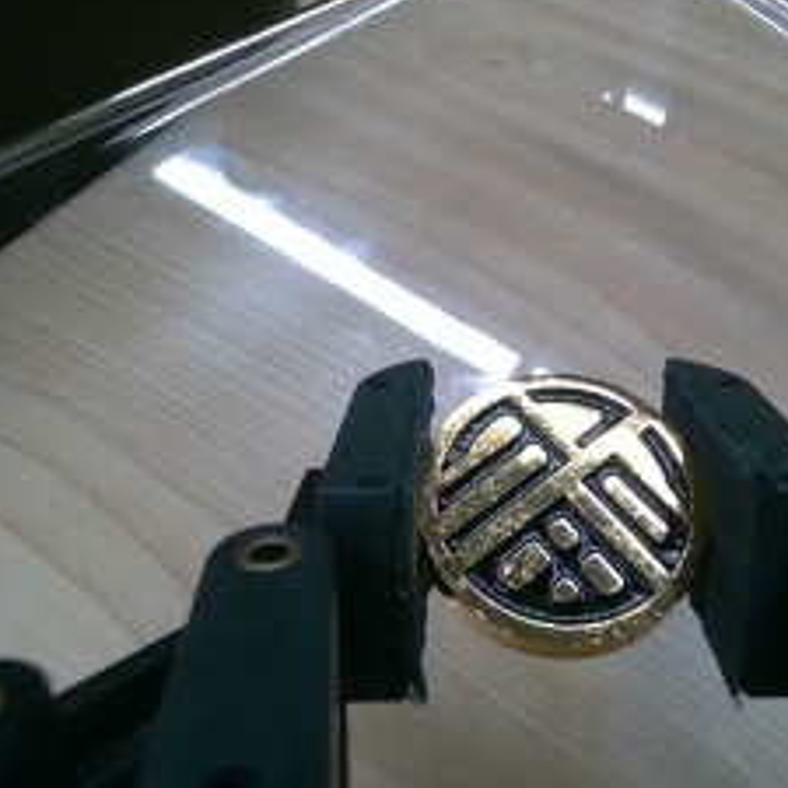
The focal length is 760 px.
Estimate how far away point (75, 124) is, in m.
0.19
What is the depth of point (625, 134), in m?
0.22
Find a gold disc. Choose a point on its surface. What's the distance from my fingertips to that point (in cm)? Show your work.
Where the fingertips would meet: at (542, 412), depth ≈ 11.2 cm
Gold disc: at (562, 534), depth ≈ 8.1 cm
Ahead = object depth − fingertip depth = 8.1 − 11.2 = -3.1 cm
Right of the fingertips ≈ 0.0 cm
Down from the fingertips ≈ 1.1 cm
Straight-line distance = √(ahead² + right² + down²) = √((-3.1)² + 0.0² + 1.1²) = 3.3 cm
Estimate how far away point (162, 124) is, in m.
0.22
